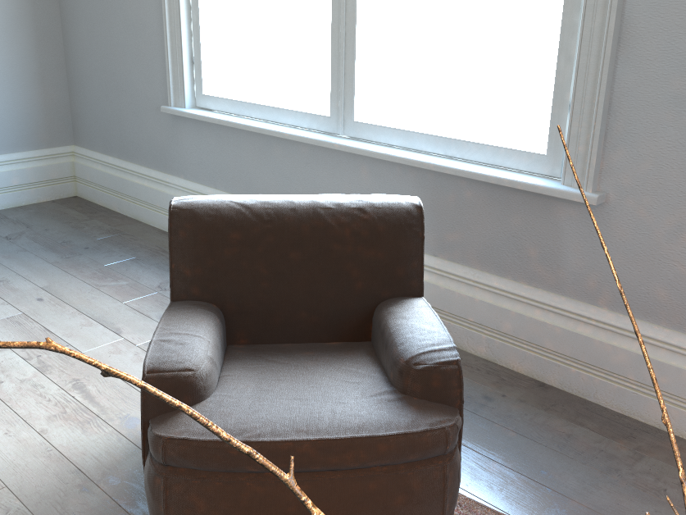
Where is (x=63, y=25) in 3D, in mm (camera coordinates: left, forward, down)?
(1862, 4872, -1549)

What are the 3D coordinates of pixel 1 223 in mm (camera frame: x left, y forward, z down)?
(2141, 4587, -213)

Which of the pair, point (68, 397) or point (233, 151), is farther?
point (233, 151)

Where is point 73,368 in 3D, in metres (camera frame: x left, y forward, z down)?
(1.05, 2.86, 0.43)

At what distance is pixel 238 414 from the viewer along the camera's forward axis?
1742 millimetres

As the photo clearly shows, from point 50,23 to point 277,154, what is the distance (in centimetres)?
224

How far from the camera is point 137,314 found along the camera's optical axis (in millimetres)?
3340

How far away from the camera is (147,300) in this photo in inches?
137

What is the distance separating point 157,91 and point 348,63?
1526 mm

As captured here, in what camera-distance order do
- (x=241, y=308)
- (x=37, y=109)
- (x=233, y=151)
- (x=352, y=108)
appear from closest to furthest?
(x=241, y=308) → (x=352, y=108) → (x=233, y=151) → (x=37, y=109)

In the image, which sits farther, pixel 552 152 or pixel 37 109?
pixel 37 109

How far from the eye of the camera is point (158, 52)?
4.18 meters

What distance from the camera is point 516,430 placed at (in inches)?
98.4

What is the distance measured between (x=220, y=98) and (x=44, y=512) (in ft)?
8.03

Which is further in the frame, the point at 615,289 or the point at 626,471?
the point at 615,289

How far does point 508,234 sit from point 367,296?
2.66 ft

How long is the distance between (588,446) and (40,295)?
101 inches

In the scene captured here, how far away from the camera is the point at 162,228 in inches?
178

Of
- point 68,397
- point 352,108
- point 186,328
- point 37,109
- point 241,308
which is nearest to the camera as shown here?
point 186,328

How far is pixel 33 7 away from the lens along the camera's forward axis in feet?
15.5

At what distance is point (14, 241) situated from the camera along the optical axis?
4269 mm

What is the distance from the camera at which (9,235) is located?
4.36m

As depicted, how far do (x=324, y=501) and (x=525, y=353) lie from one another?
141cm
